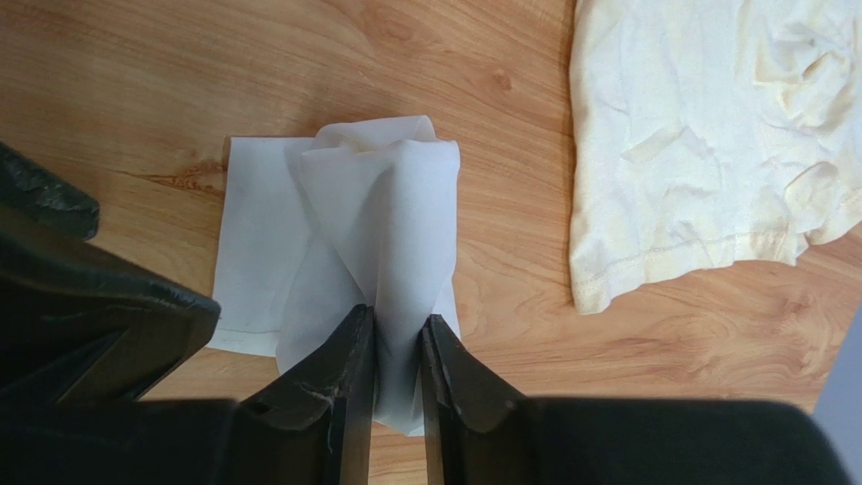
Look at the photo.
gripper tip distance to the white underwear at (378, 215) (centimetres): 4
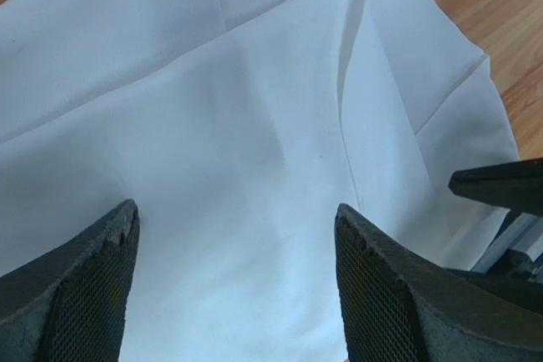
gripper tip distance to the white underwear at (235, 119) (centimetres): 3
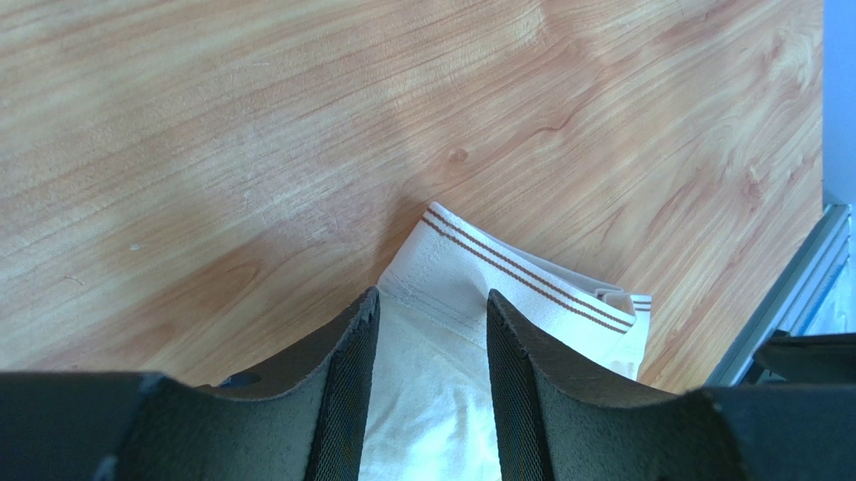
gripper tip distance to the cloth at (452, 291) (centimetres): 1
